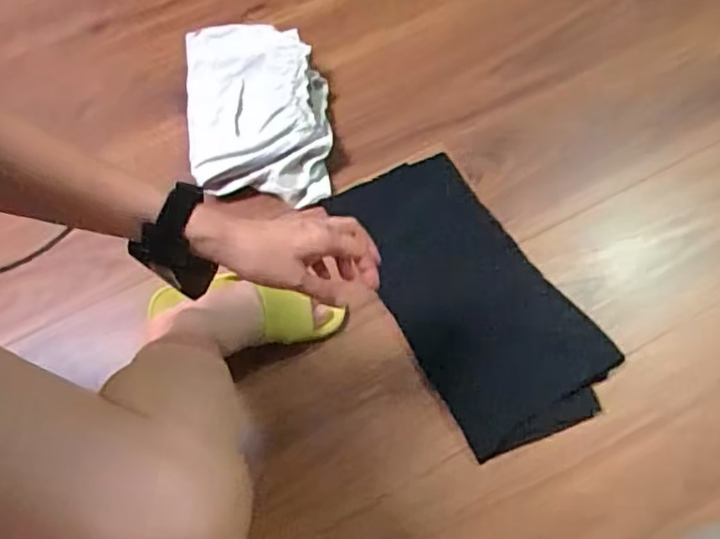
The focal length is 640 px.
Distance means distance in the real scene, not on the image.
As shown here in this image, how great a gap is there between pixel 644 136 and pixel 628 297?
10.28 inches

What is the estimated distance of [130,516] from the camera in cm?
32.8

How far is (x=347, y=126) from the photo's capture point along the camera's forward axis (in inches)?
38.05

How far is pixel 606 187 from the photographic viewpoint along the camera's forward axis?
3.003 ft

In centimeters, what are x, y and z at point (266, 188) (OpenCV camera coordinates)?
(-12.8, -11.1, 88.3)

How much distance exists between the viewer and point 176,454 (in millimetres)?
357

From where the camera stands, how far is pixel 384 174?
3.038 feet

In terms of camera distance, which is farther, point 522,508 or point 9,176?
point 522,508

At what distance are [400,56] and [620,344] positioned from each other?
55.0cm

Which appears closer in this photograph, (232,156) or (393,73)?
(232,156)

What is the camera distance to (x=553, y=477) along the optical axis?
2.469 ft

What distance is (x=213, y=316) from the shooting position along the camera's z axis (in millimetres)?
715

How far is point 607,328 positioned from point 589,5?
556 mm

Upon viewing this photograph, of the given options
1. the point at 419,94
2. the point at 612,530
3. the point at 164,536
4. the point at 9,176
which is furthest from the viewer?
the point at 419,94

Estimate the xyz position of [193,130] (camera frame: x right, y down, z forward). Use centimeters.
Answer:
(-23.6, -19.8, 91.3)

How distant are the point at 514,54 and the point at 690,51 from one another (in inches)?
10.99

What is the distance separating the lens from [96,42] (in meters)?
1.024

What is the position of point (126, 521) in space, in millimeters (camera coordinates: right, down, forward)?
(-119, 128, 326)

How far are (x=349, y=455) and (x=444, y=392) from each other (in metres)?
0.140

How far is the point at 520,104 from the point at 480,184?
15.5 centimetres

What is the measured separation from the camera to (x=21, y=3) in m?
1.006

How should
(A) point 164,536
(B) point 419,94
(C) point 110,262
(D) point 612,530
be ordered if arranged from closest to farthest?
(A) point 164,536 < (D) point 612,530 < (C) point 110,262 < (B) point 419,94

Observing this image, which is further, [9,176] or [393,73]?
[393,73]
